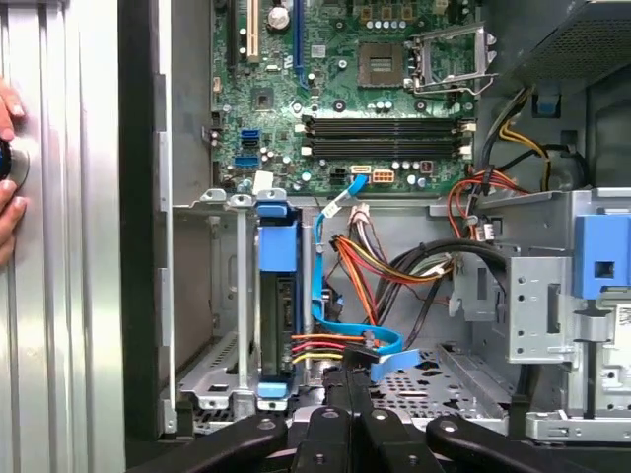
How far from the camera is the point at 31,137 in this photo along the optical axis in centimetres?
39.8

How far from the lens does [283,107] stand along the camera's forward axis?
0.372 m

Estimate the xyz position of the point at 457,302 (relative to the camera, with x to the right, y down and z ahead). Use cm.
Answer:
(12.2, 5.2, 33.2)

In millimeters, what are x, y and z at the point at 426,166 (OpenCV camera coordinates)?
(104, -70, 364)

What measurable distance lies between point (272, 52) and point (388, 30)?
0.368 ft

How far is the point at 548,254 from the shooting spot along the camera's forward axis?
242 mm

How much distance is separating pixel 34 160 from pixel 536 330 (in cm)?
47.4

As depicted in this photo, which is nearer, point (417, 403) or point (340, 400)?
point (340, 400)

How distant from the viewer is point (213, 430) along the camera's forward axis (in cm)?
22.3

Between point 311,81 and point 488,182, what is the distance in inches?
7.27

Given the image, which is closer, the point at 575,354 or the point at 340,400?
the point at 340,400

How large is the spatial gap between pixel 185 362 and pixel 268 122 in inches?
8.89

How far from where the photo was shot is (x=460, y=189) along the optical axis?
0.349 metres

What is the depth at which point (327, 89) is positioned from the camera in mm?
370

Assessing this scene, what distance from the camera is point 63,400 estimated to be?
40.6 centimetres

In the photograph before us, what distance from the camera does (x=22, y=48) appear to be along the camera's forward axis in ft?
1.291

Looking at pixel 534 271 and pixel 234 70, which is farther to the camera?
pixel 234 70

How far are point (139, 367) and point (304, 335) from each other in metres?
0.095

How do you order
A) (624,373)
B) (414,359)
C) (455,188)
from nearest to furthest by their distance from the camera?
(414,359) → (624,373) → (455,188)

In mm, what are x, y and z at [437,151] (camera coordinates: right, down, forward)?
(114, -84, 362)

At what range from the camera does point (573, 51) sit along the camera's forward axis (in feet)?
0.914

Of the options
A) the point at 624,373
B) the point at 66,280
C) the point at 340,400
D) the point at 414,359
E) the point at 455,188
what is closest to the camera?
the point at 340,400

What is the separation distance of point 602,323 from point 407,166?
0.200 m
